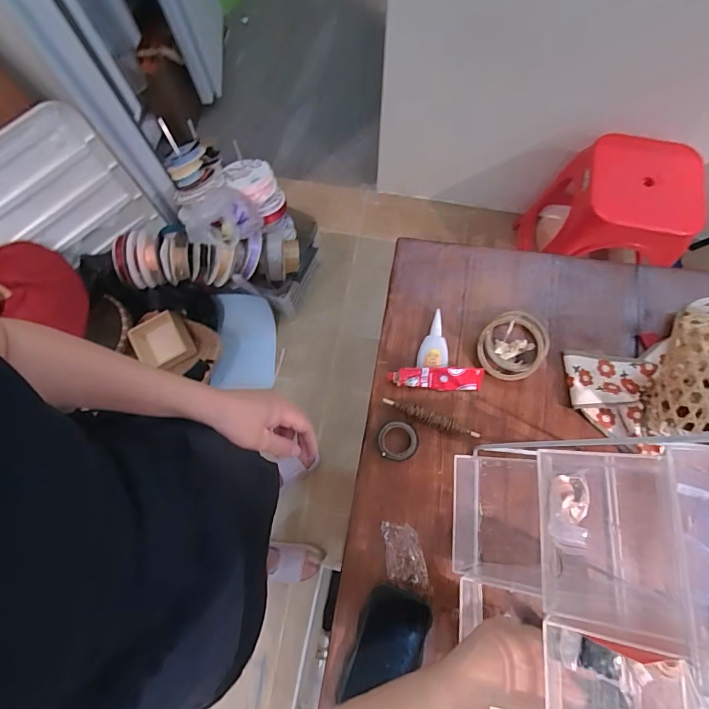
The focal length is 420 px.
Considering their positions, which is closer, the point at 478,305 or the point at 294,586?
the point at 478,305

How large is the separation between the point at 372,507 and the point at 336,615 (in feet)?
0.437

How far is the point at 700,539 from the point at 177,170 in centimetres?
138.9

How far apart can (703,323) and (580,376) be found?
0.149 m

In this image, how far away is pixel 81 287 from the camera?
4.388 ft

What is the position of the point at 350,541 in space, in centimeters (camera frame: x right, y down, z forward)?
(-0.5, 24.5, 54.8)

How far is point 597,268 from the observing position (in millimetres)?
632

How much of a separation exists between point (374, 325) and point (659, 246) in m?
0.857

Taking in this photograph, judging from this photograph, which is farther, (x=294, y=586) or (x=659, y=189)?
(x=294, y=586)

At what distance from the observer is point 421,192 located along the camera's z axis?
1.602m

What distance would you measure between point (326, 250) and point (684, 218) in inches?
43.13

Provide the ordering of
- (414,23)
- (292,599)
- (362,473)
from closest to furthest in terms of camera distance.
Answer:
(362,473) < (414,23) < (292,599)

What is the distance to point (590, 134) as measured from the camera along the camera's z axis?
124.0 cm

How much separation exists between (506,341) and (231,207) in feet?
2.922

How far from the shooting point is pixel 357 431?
146.2 centimetres

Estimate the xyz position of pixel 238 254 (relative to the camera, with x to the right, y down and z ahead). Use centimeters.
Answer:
(-34.8, -30.1, 125.1)

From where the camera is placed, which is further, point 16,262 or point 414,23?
point 16,262

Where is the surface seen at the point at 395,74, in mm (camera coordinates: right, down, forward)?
(119, -815, 1217)

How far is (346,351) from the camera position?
1.518 metres

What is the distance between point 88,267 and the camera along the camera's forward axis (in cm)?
138.0

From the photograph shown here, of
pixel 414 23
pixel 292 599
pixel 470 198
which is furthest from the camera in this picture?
pixel 470 198

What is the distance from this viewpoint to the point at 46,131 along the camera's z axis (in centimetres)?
115.8

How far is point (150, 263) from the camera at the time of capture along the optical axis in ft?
4.085
